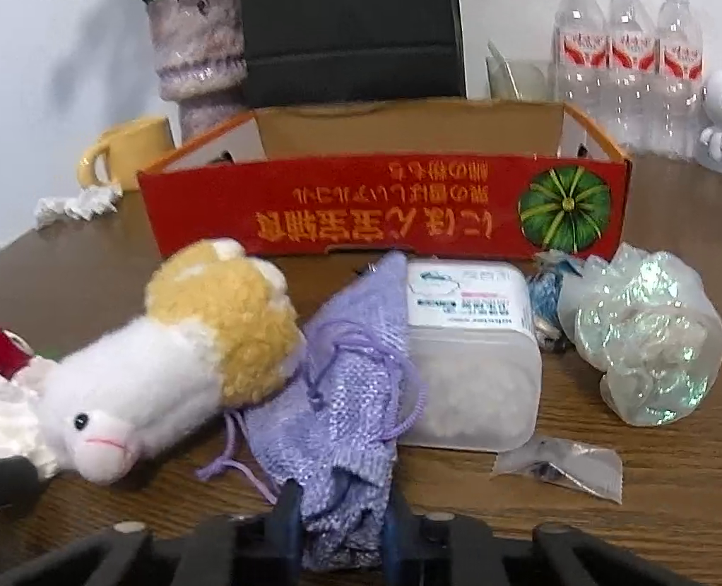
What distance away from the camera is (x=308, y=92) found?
0.597 metres

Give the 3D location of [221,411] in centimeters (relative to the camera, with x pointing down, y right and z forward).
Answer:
(4.7, -5.6, 20.0)

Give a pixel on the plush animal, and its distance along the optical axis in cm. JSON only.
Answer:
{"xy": [171, 375], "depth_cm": 18.2}

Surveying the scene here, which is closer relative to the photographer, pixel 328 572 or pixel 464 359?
pixel 328 572

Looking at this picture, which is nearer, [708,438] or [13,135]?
[708,438]

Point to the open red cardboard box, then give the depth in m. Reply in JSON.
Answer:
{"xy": [383, 212], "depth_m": 0.327}

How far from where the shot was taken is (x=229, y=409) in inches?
8.08

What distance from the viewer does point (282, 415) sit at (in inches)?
7.50

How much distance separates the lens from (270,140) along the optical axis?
547 millimetres

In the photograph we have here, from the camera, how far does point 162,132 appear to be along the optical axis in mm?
604

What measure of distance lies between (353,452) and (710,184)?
557mm

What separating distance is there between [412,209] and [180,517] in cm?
22.3

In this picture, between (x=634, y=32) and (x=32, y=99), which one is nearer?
(x=634, y=32)

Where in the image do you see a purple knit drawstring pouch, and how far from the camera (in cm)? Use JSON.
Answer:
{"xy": [347, 396], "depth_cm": 14.3}

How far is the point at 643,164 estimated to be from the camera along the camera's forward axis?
0.538 metres

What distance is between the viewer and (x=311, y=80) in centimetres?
58.9

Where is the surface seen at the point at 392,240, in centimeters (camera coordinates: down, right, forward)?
(-3.4, 2.0, 33.6)

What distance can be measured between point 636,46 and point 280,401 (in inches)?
23.03

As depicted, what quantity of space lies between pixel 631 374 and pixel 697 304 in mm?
40

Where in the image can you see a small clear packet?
(559, 467)

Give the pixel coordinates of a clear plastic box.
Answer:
(471, 354)

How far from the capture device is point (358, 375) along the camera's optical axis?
0.502 ft
